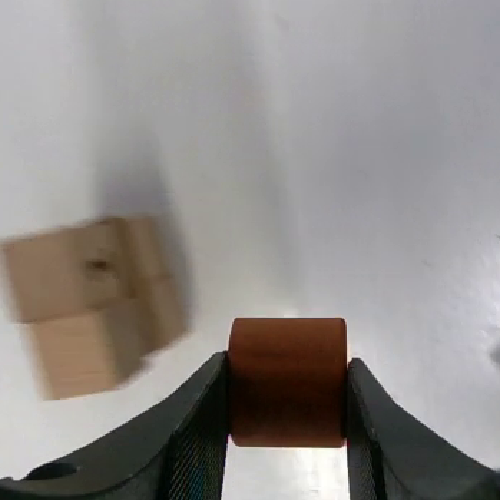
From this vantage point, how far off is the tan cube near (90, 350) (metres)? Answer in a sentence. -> The camera sees the tan cube near (90, 350) at a depth of 0.200 metres.
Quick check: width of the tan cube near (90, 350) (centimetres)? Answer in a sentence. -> The breadth of the tan cube near (90, 350) is about 3.8 centimetres.
